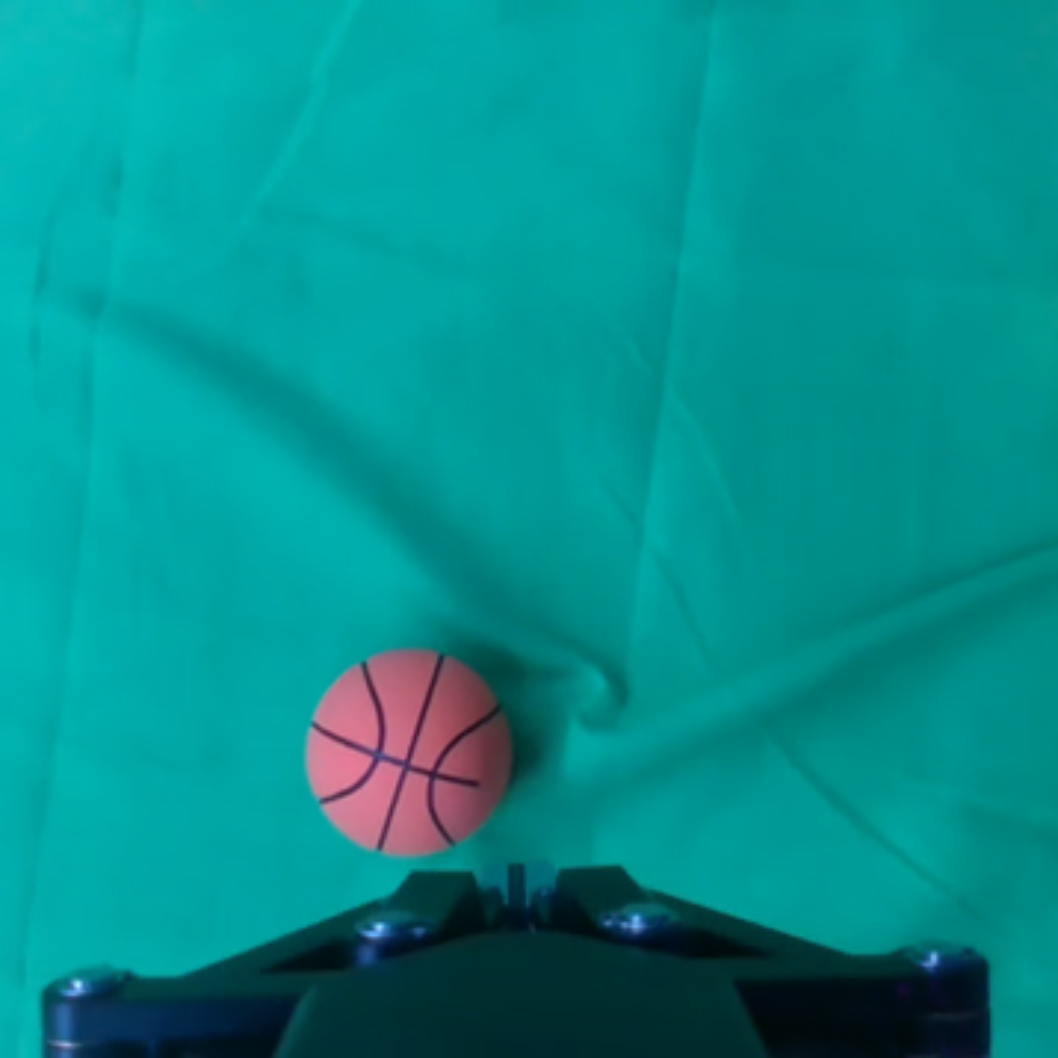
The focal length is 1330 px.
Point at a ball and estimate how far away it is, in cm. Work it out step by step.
Location: (409, 737)
Edge pixels: (308, 753), (509, 753)
Span in pixels = 509 - 308 = 201 px
Physical span ≈ 5.6 cm
Depth = focal length × physical span / span in pixels = 1330 × 5.6 / 201 = 37.1 cm
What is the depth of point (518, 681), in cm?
41.5
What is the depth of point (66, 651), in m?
0.42
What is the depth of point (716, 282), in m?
0.42
